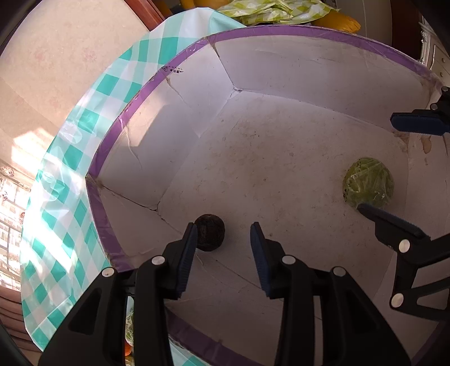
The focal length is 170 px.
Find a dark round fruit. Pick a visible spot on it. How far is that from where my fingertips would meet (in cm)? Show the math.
Where the fingertips would meet: pixel (223, 230), depth ≈ 13.1 cm
Dark round fruit: pixel (211, 232), depth ≈ 16.7 cm
Ahead = object depth − fingertip depth = 16.7 − 13.1 = 3.6 cm
Right of the fingertips ≈ -1.2 cm
Down from the fingertips ≈ 1.2 cm
Straight-line distance = √(ahead² + right² + down²) = √(3.6² + (-1.2)² + 1.2²) = 4.0 cm
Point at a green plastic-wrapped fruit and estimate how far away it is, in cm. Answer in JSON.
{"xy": [368, 183], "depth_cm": 11.7}
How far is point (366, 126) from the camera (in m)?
0.160
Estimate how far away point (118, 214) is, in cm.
13.5
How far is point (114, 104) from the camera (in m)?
0.349
